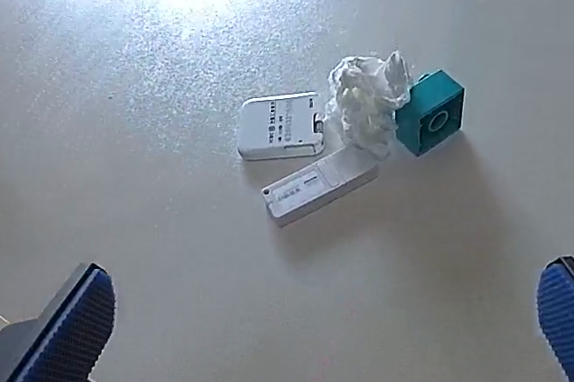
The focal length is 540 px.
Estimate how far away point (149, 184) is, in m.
0.290
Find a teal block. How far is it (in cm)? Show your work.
Location: (432, 116)
Opposite edges: (404, 144), (457, 82)
Apparent span = √((457 − 404)² + (144 − 82)²) = 82 px
Physical span ≈ 4.2 cm
Distance = focal length × physical span / apparent span = 540 × 4.2 / 82 = 27.7 cm
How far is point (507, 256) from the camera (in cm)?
23.7
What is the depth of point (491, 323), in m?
0.218
